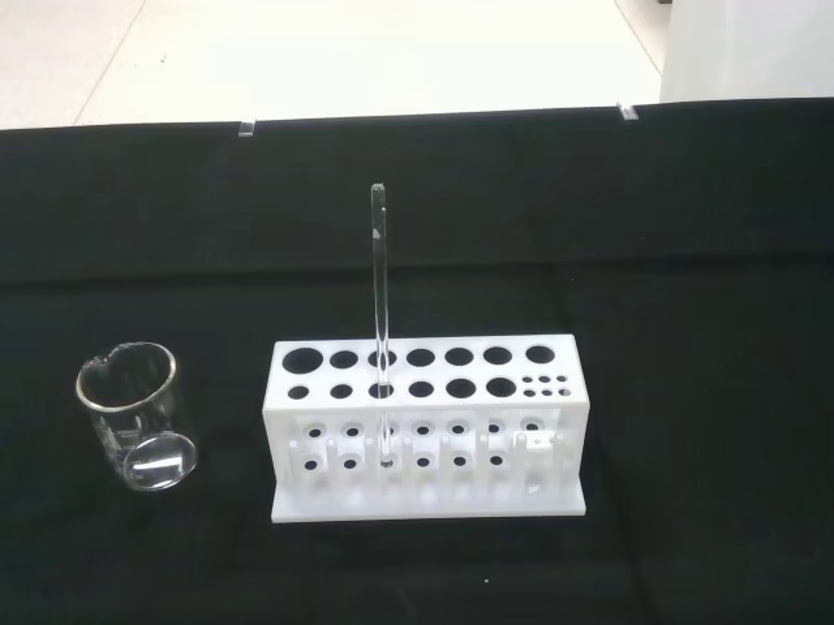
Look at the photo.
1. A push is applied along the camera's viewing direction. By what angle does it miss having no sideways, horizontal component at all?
Around 49 deg.
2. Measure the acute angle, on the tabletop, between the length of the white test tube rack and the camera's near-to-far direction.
Around 90 deg.
